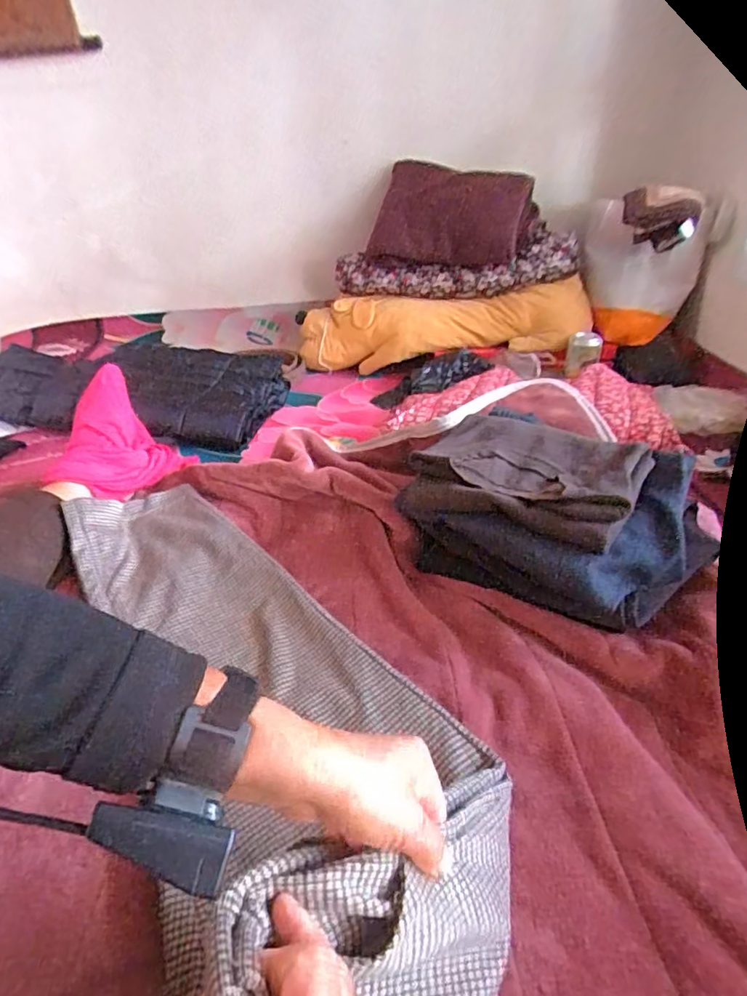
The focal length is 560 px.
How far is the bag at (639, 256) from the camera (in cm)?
120.8
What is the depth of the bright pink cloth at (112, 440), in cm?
86.3
